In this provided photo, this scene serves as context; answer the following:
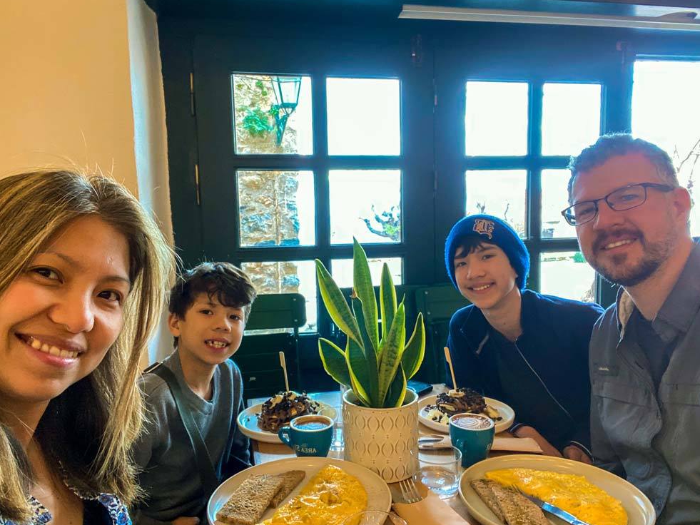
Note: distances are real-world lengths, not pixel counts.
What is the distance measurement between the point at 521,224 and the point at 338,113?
4.35 ft

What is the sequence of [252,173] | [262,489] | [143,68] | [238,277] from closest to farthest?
[262,489], [238,277], [143,68], [252,173]

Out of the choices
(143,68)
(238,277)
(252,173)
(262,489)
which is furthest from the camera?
(252,173)

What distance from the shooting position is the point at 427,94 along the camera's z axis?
2.68 m

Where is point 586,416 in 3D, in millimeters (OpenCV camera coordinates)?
(891, 581, 1716)

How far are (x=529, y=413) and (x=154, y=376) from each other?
4.50 feet

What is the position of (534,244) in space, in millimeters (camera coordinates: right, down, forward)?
(1159, -113, 2887)

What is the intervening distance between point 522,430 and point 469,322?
637 millimetres

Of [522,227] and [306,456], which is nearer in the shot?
[306,456]

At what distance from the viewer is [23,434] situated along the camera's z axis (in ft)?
2.69

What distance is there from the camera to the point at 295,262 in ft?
8.67

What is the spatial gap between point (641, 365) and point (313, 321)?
175 centimetres

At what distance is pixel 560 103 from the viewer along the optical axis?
2.85 m

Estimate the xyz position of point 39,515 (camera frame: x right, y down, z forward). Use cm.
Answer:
(-49, 40, 72)

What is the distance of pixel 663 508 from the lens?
1.18 meters

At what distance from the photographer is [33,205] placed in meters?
0.72

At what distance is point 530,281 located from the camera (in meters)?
2.92

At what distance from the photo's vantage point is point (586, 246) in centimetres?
149

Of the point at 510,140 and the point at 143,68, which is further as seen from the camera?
the point at 510,140

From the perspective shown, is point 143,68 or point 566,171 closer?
point 143,68

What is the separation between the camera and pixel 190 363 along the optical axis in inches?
64.0

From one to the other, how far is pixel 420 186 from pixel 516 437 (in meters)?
1.65

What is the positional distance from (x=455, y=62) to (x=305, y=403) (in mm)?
2118
